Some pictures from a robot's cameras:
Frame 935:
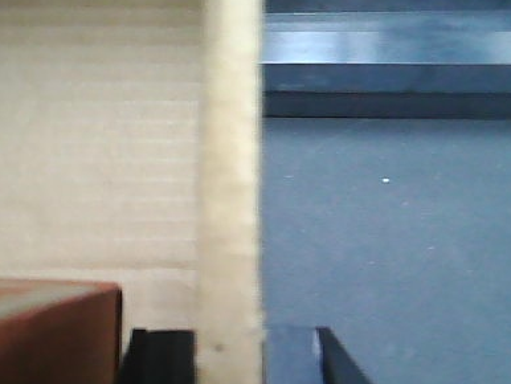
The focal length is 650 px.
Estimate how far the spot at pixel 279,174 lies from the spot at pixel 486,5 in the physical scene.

39.0 centimeters

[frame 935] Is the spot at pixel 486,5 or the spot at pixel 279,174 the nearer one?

the spot at pixel 279,174

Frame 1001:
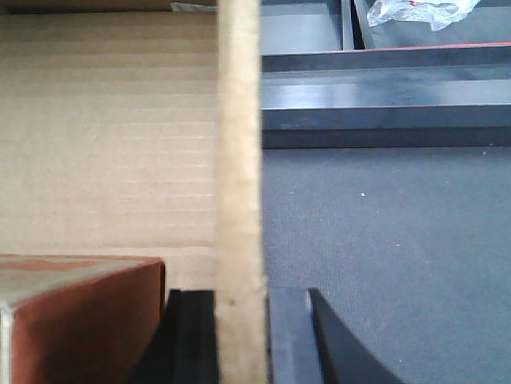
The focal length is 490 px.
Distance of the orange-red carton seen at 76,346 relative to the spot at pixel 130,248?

13.9 centimeters

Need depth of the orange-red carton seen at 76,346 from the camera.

11.8 centimeters

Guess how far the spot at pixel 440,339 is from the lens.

53.1 centimeters

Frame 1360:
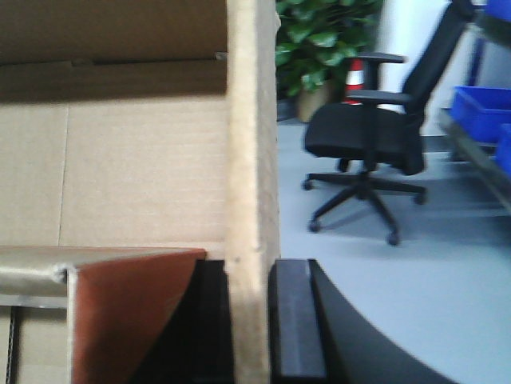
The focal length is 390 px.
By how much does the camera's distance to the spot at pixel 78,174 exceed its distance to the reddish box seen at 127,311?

15.2 centimeters

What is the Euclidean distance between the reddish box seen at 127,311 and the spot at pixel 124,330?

0.7 centimeters

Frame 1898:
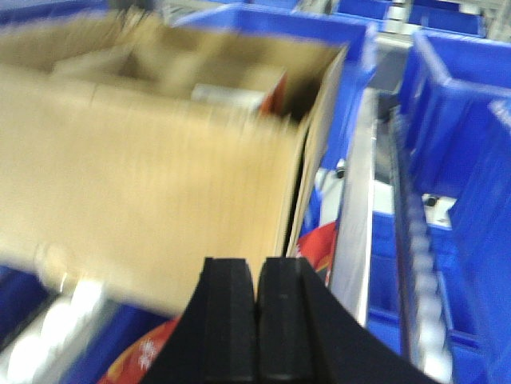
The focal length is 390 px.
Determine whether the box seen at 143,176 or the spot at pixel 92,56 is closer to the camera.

the box seen at 143,176

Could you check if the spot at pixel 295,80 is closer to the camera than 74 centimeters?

yes

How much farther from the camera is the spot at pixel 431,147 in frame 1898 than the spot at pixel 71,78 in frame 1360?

23.6 centimeters

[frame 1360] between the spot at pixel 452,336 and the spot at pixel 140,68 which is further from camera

the spot at pixel 452,336

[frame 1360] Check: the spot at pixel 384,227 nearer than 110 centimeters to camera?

no

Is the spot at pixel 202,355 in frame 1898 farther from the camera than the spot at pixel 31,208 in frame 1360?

no

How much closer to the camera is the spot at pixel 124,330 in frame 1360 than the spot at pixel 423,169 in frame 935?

59.4 centimeters

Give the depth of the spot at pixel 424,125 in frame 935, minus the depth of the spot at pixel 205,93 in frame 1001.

51.9 centimeters

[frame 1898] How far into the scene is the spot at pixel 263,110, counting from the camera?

41.7 centimeters

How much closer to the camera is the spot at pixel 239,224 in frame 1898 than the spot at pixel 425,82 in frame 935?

45.6 centimeters

